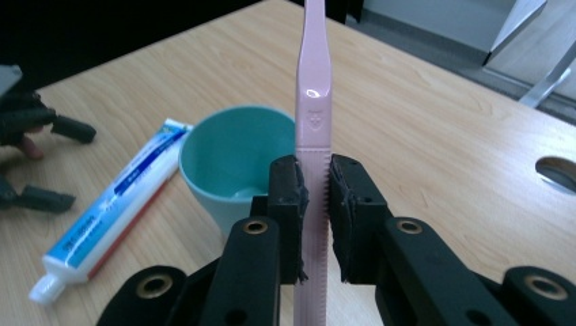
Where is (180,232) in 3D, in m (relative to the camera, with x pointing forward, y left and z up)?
(0.271, 0.099, -0.065)

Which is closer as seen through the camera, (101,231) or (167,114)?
(101,231)

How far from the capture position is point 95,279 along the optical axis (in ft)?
0.81

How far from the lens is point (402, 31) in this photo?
1621mm

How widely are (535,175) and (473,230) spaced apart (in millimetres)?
103

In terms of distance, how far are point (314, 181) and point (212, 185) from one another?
0.17 metres

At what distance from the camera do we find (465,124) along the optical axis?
0.35 meters

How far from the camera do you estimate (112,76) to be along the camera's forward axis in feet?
1.43

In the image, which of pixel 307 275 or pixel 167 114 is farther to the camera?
pixel 167 114

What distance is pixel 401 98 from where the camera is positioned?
0.38 m

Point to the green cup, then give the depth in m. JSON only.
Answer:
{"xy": [234, 166], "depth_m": 0.261}

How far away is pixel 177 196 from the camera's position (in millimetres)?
297

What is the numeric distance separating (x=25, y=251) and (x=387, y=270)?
33.0 centimetres

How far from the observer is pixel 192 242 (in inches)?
10.42

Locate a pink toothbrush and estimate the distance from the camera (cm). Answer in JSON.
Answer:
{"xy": [313, 122], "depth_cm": 9.0}

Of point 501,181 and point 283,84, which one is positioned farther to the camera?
point 283,84

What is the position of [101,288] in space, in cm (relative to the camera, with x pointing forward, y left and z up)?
(24.1, 15.3, -10.4)

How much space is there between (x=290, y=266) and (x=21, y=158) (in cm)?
40.8

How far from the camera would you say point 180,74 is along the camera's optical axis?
43.3 centimetres
